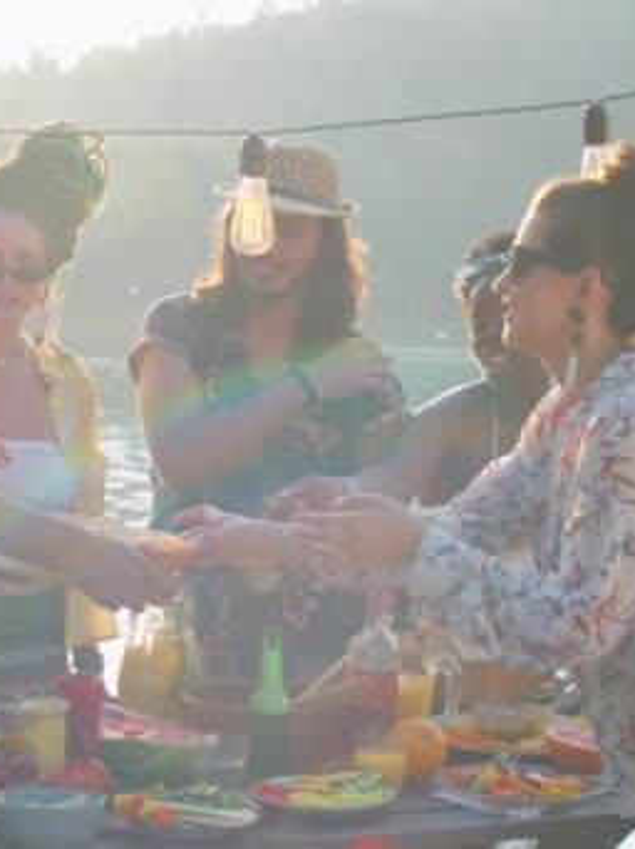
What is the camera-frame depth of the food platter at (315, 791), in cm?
283.4
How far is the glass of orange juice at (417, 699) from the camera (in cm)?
329.5
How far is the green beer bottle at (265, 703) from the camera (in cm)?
295.5
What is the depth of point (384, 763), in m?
2.980
